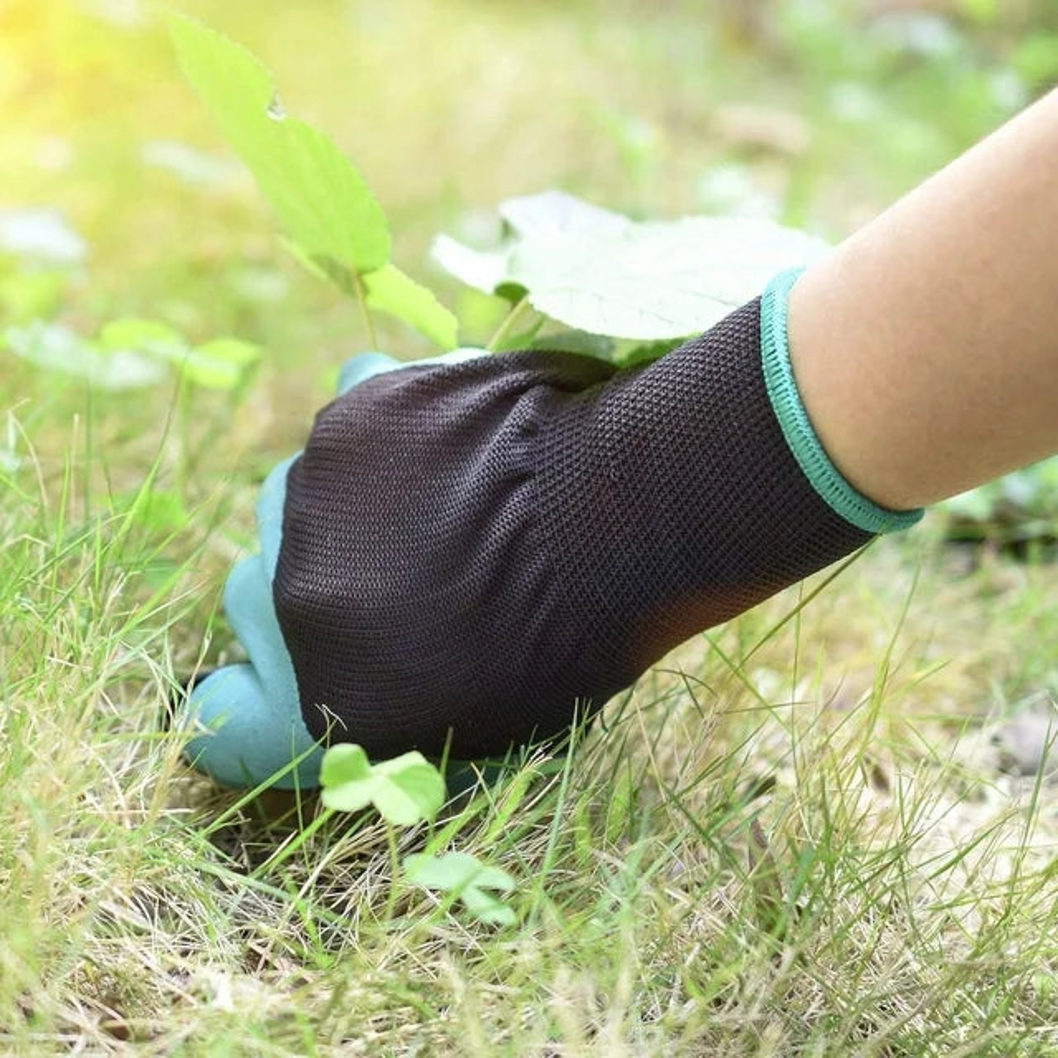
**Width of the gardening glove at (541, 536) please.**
10.1 centimeters, roughly.

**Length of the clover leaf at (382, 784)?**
About 3.2 centimeters, I think.

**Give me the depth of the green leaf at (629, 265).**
59.2 centimeters.

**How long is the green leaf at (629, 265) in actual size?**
It's about 12.1 centimeters long.

